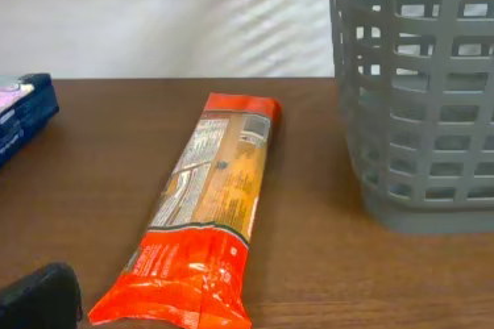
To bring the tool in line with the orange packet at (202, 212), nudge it left.
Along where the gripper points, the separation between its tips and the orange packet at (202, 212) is 0.185 meters.
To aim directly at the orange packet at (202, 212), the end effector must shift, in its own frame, down.
